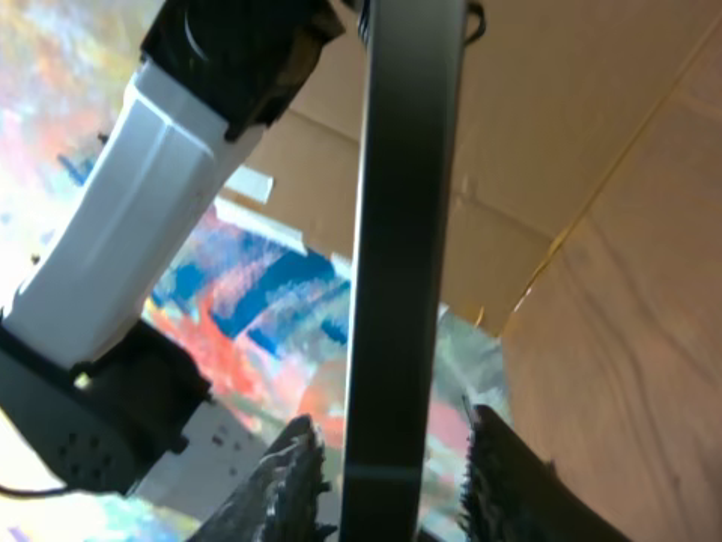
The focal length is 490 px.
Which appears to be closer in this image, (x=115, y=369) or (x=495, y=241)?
(x=115, y=369)

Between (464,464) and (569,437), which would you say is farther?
(464,464)

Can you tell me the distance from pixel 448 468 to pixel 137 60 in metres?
0.987

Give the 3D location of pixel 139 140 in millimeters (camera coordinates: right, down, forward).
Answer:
(-105, -62, 233)

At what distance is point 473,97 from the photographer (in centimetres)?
71.7

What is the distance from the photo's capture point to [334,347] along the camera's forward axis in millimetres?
981

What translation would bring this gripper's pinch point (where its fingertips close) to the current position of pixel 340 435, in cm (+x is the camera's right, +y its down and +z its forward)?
(-4.7, 33.1, 99.1)

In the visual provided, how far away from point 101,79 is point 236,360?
1.913ft

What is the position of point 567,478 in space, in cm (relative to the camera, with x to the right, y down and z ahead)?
(21.3, 21.3, 49.3)

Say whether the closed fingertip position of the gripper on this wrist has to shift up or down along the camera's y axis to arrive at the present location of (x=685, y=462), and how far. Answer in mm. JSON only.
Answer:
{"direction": "down", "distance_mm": 113}

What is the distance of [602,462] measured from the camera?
1.489 ft

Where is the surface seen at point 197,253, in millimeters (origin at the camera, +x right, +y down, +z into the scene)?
(-311, -33, 942)

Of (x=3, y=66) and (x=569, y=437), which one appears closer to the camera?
(x=569, y=437)

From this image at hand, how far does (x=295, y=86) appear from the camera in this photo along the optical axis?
26.4 cm

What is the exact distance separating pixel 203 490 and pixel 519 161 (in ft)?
2.091

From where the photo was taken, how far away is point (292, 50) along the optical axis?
0.225 metres

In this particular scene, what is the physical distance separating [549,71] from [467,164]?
175mm

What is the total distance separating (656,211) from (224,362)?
0.852m

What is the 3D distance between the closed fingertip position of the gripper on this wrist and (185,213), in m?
0.199

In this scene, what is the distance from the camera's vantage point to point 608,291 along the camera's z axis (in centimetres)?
58.3

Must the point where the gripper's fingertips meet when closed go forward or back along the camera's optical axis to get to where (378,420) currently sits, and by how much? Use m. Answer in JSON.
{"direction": "back", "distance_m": 0.041}

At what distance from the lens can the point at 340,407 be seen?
1050 mm

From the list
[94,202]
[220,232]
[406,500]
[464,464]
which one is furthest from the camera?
[464,464]

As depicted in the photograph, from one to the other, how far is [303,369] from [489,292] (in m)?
0.418

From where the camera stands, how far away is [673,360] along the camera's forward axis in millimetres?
425

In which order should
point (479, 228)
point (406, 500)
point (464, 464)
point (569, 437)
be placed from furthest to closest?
1. point (464, 464)
2. point (479, 228)
3. point (569, 437)
4. point (406, 500)

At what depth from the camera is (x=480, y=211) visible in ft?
2.611
